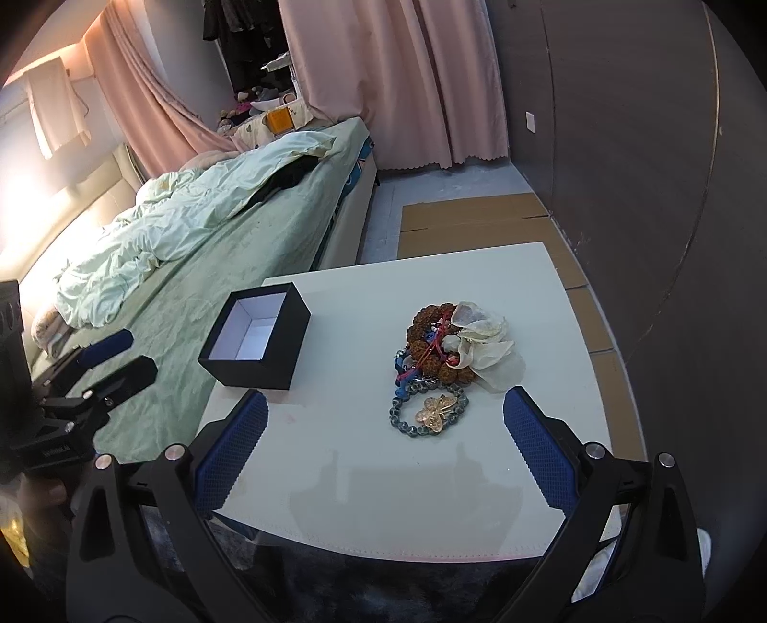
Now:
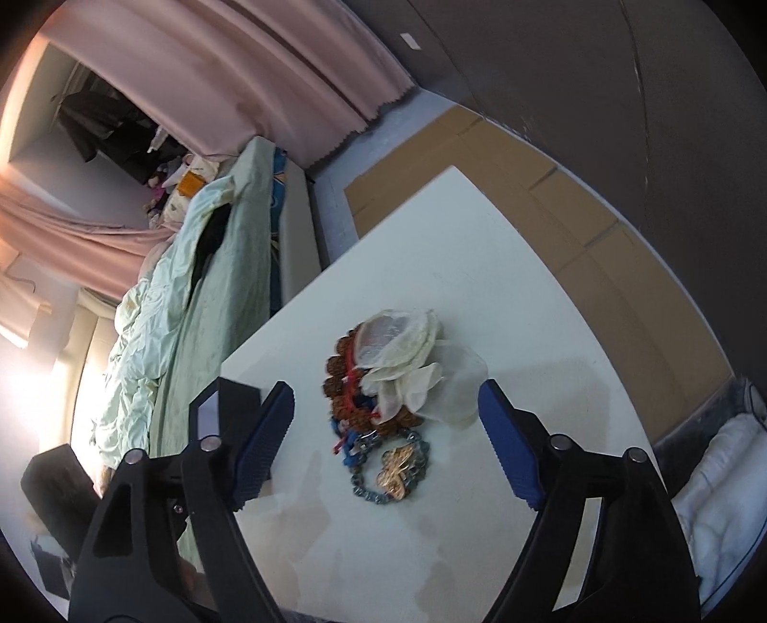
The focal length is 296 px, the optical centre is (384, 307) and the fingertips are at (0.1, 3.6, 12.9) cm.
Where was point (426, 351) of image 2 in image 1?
[499, 337]
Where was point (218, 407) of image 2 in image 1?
[281, 307]
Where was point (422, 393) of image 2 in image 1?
[494, 358]
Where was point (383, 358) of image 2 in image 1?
[475, 326]
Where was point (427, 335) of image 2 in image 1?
[501, 329]
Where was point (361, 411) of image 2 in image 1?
[432, 358]
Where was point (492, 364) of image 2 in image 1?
[528, 370]
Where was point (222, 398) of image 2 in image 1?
[286, 302]
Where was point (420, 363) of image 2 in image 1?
[497, 340]
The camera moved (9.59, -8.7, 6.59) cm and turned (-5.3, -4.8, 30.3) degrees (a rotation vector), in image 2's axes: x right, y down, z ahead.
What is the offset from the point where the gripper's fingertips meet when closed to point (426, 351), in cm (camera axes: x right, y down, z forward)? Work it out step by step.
In image 1: (499, 337)
Lens distortion: small
Corrected for the turn = (499, 337) rotated by (5.3, 4.8, -30.3) degrees = (520, 240)
Shift in y = 240 − 351 = -111 px
Pixels from centre = 240 − 307 = -67 px
Depth = (focal length × move down − pixels from centre × move ahead) ÷ shift = (296 × (-8.7) − (-67) × 6.59) ÷ (-111) = (-2575.2 − (-441.53)) ÷ (-111) = -2133.67 ÷ (-111) = 19.2 cm
Right of the camera = (x − centre x) × depth ÷ focal length = (426 − 384) × 19.2 ÷ 296 = 2.7 cm
Down from the camera = (y − centre y) × depth ÷ focal length = (351 − 307) × 19.2 ÷ 296 = 2.9 cm
From the fingertips = (right, down, depth) − fingertips = (2.7, 2.9, 19.2) − (0.1, 3.6, 12.9) = (2.6, -0.7, 6.3) cm
Is that point where the fingertips would close? no
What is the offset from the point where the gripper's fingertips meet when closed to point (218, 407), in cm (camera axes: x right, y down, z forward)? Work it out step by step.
In image 1: (281, 307)
Lens distortion: too large to triangulate
Depth ≈ 27.0 cm
Right of the camera ≈ -17.9 cm
Down from the camera ≈ 10.8 cm
From the fingertips = (right, down, depth) − fingertips = (-17.9, 10.8, 27.0) − (0.1, 3.6, 12.9) = (-18.0, 7.2, 14.1) cm
Is that point where the fingertips would close? no
